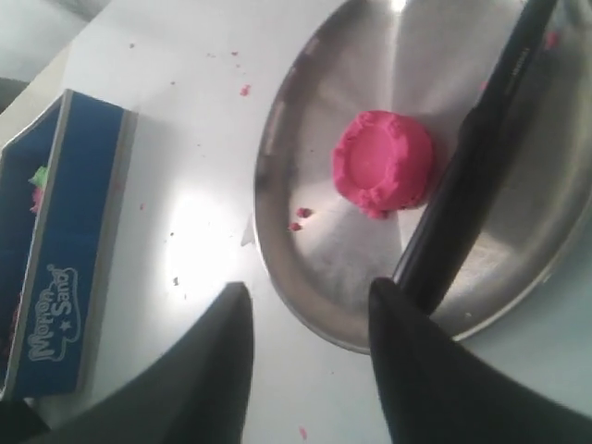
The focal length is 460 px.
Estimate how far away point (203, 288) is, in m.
0.45
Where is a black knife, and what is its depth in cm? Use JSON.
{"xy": [482, 156], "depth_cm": 24.8}
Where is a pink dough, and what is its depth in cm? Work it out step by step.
Position in the image: (384, 160)
Endpoints: (369, 216), (396, 114)
Size in the image = √((396 - 369)² + (216 - 114)²) = 106 px
True size ≈ 6.8 cm
Distance = focal length · true size / size in the image = 460 · 6.8 / 106 = 29.5 cm
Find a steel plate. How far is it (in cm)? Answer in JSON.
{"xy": [305, 203], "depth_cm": 36.4}
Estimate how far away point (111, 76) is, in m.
0.82
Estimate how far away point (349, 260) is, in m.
0.31
